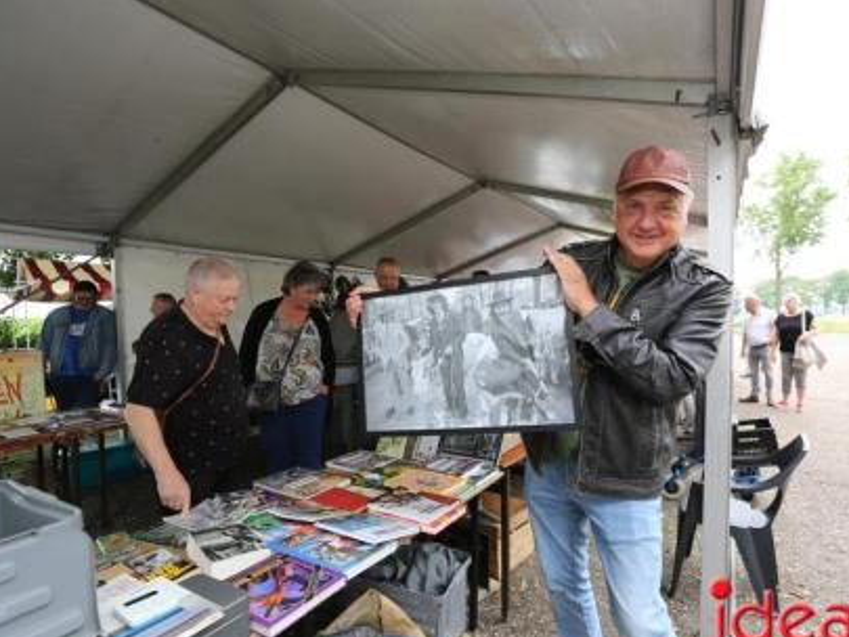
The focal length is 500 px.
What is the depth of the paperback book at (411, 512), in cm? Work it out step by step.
Edges: (368, 506), (460, 518)
Physical size ~ 36.3 cm
Size in pixels = sqrt((460 - 368)**2 + (518 - 506)**2) = 93 px
Distance from the camera = focal length * physical size / size in pixels = 500 * 36.3 / 93 = 195.2 cm
